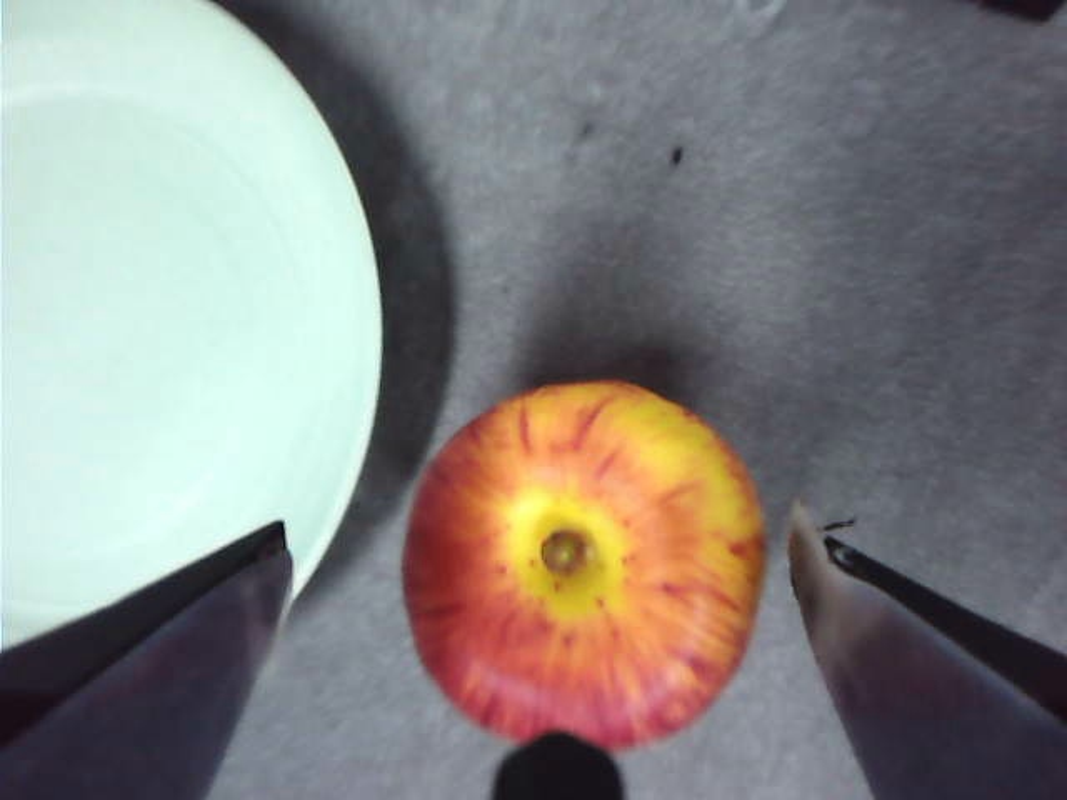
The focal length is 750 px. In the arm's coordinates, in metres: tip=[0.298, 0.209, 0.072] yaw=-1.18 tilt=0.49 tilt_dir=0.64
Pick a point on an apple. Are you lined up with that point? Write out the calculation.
Apple: at (582, 559)
Where the gripper would land: (546, 542)
Gap right in the picture ≈ 0.006 m
Gap up in the picture ≈ -0.003 m
Picture right, in the arm's axes = (cos(yaw), sin(yaw)) = (cos(-1.18), sin(-1.18)) = (0.381, -0.925)
Picture up, in the arm's axes = (-sin(yaw), cos(yaw)) = (0.925, 0.381)
Move = gap right * picture right + gap up * picture up = 0.006 * (0.381, -0.925) + (-0.003) * (0.925, 0.381) = (0.000, -0.007) m
New position = tip + move = (0.298, 0.209) + (0.000, -0.007) = (0.298, 0.202) m
Length of the move = sqrt(0.000^2 + (-0.007)^2) = 0.007 m
Lined up (within 0.02 m)? 0.007 < 0.02, so yes
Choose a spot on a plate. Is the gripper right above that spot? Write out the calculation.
Plate: at (150, 315)
Where the gripper would land: (546, 542)
Gap right in the picture ≈ -0.115 m
Gap up in the picture ≈ 0.054 m
Picture right, in the arm's axes = (cos(yaw), sin(yaw)) = (cos(-1.18), sin(-1.18)) = (0.381, -0.925)
Picture up, in the arm's axes = (-sin(yaw), cos(yaw)) = (0.925, 0.381)
Move = gap right * picture right + gap up * picture up = -0.115 * (0.381, -0.925) + 0.054 * (0.925, 0.381) = (0.006, 0.127) m
New position = tip + move = (0.298, 0.209) + (0.006, 0.127) = (0.304, 0.336) m
Length of the move = sqrt(0.006^2 + 0.127^2) = 0.127 m
Lined up (within 0.02 m)? 0.127 >= 0.02, so no
